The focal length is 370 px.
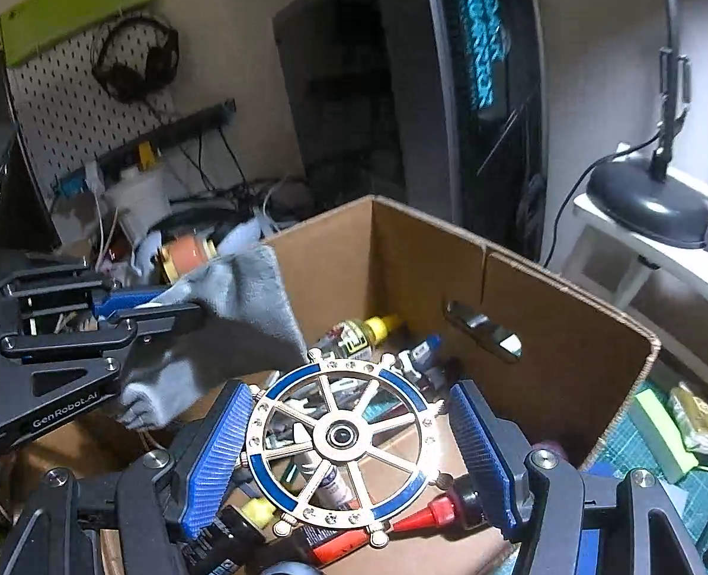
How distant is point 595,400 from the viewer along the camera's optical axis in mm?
197

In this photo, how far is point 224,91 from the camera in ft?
2.321

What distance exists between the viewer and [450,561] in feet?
0.651

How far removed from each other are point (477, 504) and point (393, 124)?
39.3cm

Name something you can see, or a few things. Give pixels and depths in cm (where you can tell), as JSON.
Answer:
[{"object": "cloth", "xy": [239, 321], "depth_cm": 18.7}, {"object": "dark PC tower", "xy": [470, 90], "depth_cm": 31.8}, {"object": "green cutting mat", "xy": [707, 505]}, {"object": "box", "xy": [577, 339], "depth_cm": 19.7}]

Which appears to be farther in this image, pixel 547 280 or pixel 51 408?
pixel 547 280

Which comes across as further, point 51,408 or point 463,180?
point 463,180

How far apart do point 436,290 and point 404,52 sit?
24.5cm

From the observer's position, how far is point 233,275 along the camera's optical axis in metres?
0.182

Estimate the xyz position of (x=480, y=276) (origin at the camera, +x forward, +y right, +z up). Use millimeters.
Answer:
(254, 91, 8)

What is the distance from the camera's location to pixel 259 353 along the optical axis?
0.204 meters

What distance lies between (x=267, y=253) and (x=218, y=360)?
0.080 meters

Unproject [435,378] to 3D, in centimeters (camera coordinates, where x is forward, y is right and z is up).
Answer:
(30.8, 7.2, -7.9)

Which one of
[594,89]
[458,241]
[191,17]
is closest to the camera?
[458,241]

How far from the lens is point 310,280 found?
0.329 meters

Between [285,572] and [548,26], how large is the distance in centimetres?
60.8

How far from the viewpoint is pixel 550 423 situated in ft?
0.803

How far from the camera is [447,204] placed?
387 millimetres
